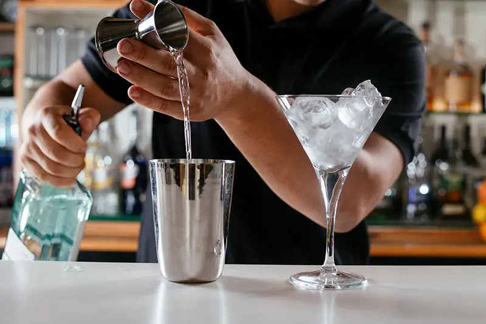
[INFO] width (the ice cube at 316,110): 0.03 metres
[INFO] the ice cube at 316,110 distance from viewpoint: 0.89 metres
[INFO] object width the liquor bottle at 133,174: 0.07 metres
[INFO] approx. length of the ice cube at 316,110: 0.04 metres
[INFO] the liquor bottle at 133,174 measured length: 0.28 metres
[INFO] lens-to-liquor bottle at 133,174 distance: 2.48 metres
